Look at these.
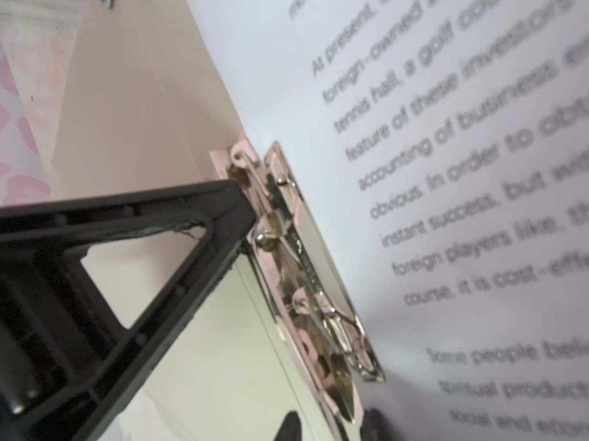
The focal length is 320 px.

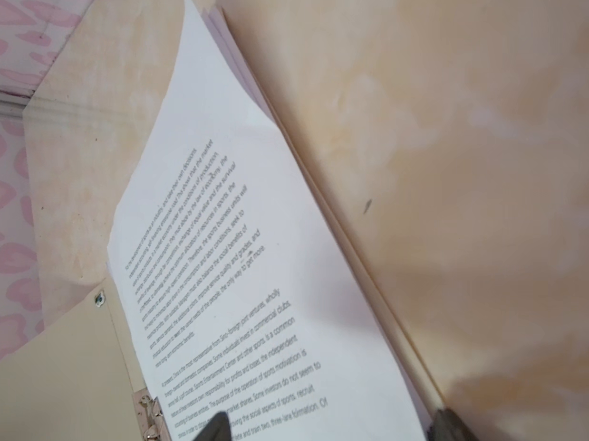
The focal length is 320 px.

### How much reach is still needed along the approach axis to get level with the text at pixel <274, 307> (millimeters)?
49

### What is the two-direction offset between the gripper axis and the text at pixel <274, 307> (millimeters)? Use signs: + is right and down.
(-23, -5)

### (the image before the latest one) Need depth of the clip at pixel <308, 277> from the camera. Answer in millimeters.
94

